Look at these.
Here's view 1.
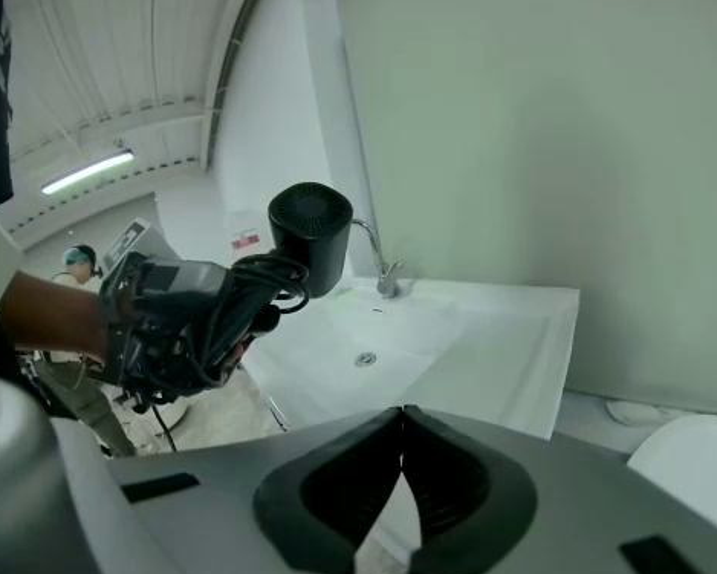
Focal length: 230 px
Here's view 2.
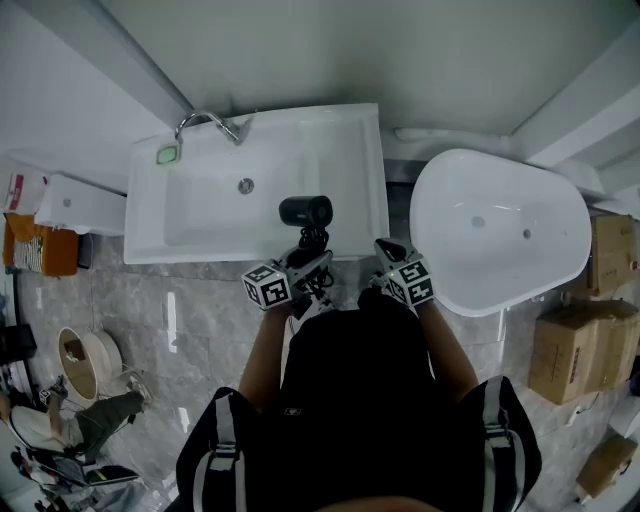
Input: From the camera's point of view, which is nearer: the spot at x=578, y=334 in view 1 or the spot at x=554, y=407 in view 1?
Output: spot at x=554, y=407 in view 1
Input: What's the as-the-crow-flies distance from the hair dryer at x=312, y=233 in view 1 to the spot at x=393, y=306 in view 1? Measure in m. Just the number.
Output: 0.500
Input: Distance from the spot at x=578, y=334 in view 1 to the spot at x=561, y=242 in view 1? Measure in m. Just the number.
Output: 0.257
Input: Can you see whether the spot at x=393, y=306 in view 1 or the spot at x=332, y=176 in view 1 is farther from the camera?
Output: spot at x=332, y=176 in view 1
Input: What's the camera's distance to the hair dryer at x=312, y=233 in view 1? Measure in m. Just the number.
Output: 0.184
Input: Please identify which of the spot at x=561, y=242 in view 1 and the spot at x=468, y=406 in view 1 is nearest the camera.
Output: spot at x=468, y=406 in view 1
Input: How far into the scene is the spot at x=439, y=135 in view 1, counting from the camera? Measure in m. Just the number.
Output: 0.583
